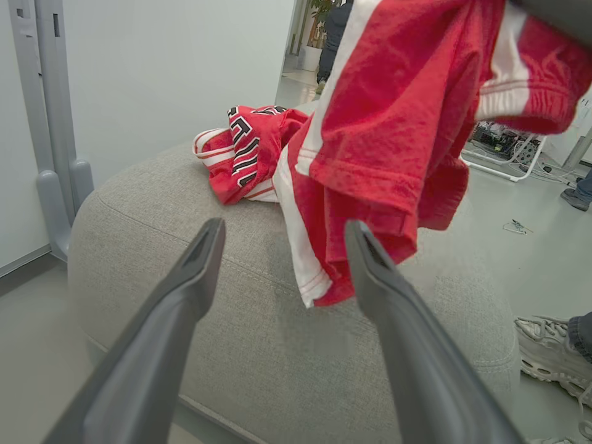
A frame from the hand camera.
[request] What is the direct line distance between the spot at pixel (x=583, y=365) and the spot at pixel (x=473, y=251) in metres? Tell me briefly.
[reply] 0.627 m
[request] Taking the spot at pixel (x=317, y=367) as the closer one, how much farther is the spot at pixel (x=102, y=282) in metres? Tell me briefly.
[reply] by 0.049 m
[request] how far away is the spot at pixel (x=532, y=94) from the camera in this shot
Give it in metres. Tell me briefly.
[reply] Maybe 0.149 m.
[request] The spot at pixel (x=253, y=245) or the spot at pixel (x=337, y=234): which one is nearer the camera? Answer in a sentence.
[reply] That's the spot at pixel (x=337, y=234).
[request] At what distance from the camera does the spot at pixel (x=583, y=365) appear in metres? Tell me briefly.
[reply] Estimated at 0.712 m.
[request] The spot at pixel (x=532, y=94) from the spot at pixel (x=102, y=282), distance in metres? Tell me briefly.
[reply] Best guess: 0.408 m.
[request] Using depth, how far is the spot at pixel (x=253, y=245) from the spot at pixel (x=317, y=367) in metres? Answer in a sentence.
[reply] It's about 0.131 m.
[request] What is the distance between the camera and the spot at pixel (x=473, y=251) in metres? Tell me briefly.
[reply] Roughly 0.388 m.
